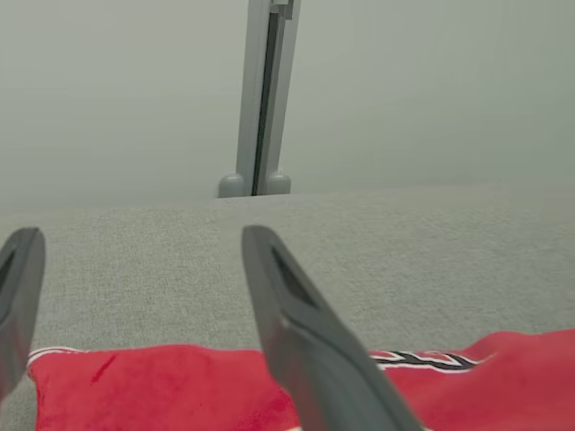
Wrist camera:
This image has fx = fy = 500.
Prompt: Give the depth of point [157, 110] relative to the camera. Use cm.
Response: 70.6 cm.

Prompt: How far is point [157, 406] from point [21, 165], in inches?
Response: My estimate is 23.6 in.

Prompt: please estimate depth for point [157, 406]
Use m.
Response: Looks like 0.197 m.

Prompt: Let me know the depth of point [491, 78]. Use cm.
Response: I'd say 85.6 cm.

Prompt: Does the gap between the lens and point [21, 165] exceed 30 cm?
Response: yes

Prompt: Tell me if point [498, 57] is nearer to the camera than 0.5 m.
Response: no

